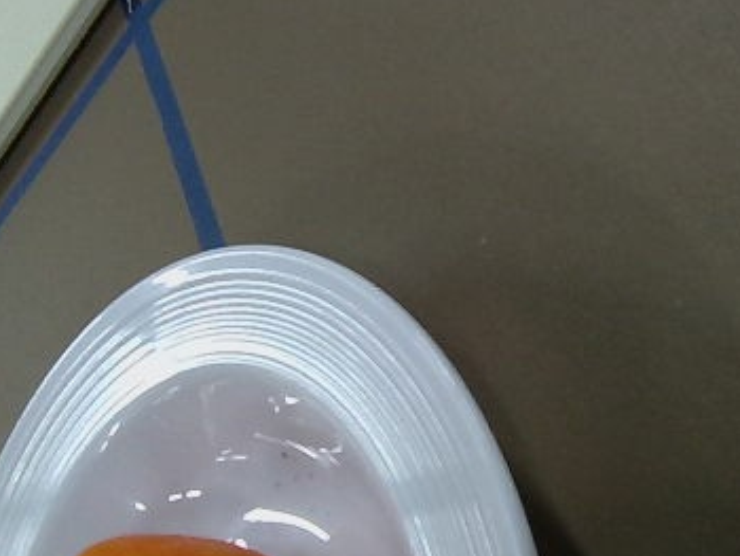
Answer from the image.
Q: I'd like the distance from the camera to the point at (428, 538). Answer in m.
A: around 0.176 m
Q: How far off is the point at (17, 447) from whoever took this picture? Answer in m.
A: around 0.294 m
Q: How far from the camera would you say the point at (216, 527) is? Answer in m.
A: around 0.249 m
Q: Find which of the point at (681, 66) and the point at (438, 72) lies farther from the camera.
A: the point at (438, 72)
